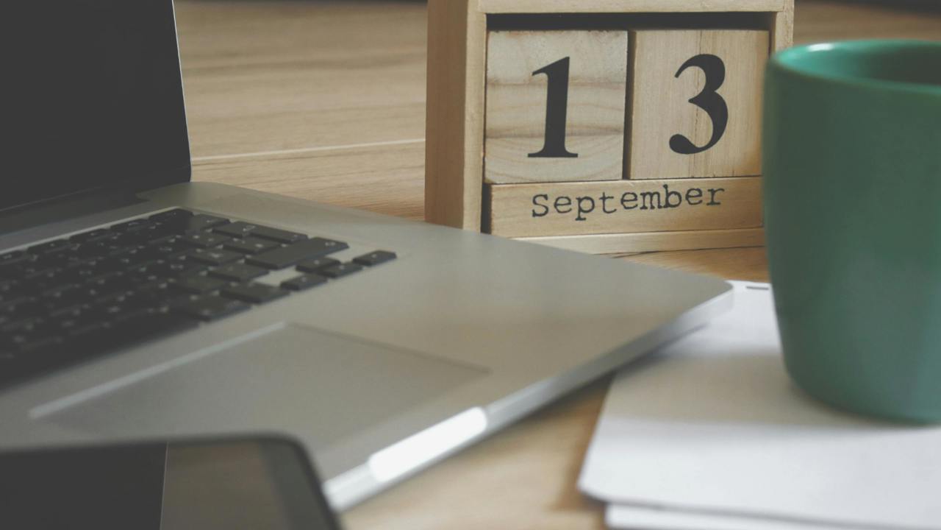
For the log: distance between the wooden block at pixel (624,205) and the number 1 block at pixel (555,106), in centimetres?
Approx. 4.7 cm.
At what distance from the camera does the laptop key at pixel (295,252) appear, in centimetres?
Approx. 52.8 cm.
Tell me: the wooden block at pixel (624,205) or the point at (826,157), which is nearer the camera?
The point at (826,157).
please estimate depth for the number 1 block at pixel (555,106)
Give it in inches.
Approx. 23.6 in.
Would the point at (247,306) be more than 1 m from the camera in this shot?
No.
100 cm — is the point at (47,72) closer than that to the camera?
Yes.
